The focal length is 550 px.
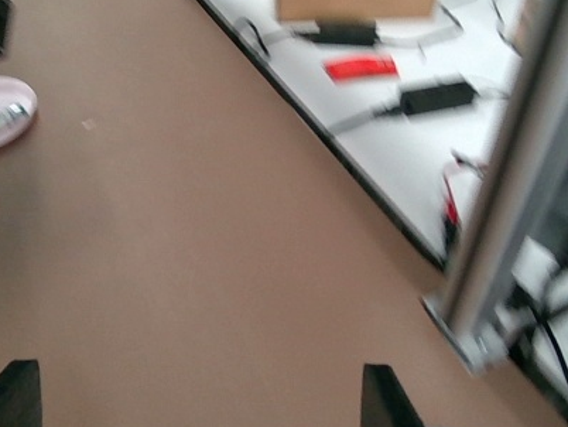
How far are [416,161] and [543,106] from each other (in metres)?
0.39

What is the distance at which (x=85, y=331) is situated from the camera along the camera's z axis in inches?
21.48

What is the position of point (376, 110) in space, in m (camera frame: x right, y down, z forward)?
(0.136, -0.153, 0.814)

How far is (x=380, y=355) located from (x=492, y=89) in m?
0.52

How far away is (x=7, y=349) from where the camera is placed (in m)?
0.53

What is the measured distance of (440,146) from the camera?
76.7 centimetres

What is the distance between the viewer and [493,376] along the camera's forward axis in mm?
524

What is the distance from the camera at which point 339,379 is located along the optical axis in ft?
1.70

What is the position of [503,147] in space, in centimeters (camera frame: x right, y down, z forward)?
(15.4, -4.7, 39.5)

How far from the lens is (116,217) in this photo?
658mm

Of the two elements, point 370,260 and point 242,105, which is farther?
point 242,105

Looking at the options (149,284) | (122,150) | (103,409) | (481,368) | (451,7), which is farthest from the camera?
(451,7)

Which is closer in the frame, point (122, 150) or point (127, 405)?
point (127, 405)

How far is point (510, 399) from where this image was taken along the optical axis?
0.51 m

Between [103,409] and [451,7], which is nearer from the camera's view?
[103,409]

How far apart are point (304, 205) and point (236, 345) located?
0.681ft

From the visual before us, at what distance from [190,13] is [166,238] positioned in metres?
0.59

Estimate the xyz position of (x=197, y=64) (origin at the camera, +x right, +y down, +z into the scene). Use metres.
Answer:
(-0.149, -0.254, 0.911)

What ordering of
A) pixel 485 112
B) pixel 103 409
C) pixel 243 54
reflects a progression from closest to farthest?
pixel 103 409, pixel 485 112, pixel 243 54

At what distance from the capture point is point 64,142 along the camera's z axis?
2.484ft

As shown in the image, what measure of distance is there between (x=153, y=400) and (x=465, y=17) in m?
0.90

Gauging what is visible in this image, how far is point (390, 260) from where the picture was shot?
618mm

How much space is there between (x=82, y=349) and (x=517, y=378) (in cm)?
41.0
